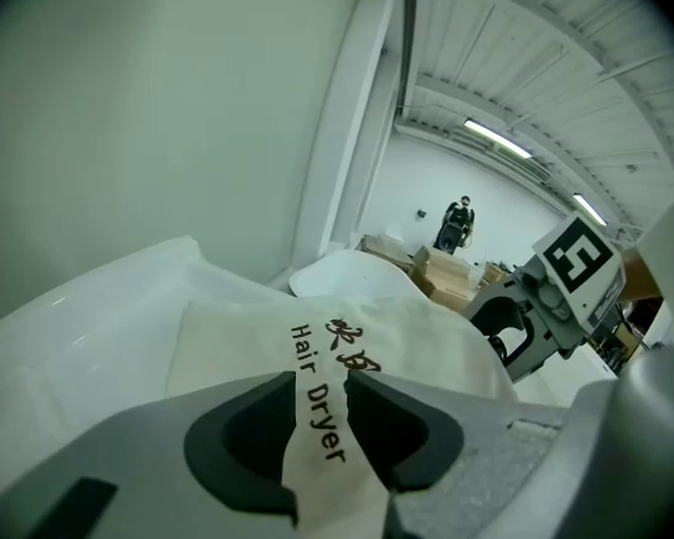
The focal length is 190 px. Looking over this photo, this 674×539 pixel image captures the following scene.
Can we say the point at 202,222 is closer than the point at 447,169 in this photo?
Yes

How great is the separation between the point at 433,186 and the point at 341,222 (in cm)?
283.9

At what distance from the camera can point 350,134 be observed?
89.0 centimetres

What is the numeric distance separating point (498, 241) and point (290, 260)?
4783 millimetres

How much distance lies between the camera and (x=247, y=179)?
54.4cm

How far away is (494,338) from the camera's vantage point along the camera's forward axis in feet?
0.628

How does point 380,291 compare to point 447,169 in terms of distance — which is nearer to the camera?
point 380,291

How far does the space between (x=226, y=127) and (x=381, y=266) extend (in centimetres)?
142.9

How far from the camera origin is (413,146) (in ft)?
11.250

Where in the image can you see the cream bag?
(427, 337)

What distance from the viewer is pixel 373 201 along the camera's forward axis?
12.990 feet

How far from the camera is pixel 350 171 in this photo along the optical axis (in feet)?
6.051

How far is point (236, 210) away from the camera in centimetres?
54.5

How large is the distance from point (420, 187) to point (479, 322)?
4.243 metres

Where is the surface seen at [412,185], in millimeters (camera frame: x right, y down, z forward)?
(1602, -1786, 3708)

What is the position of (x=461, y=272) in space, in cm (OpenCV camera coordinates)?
(135.6, 2.5, 187.4)

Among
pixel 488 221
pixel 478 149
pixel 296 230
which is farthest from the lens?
pixel 488 221

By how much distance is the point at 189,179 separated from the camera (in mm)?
339
